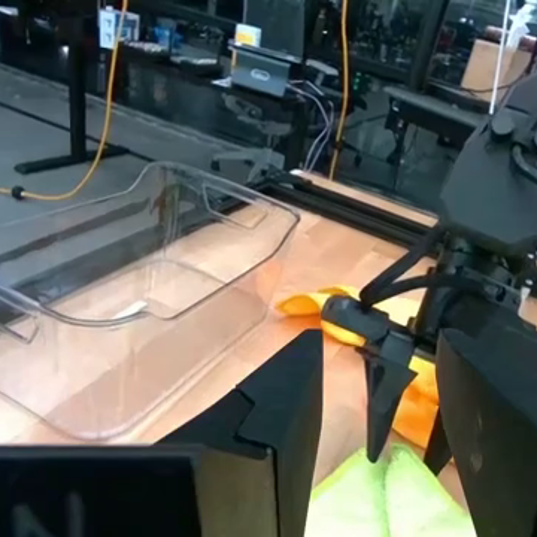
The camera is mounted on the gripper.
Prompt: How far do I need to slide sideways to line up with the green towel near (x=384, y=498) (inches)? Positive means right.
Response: 1

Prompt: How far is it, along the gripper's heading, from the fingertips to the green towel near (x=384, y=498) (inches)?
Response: 6

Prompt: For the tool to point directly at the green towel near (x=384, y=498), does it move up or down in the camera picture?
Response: down

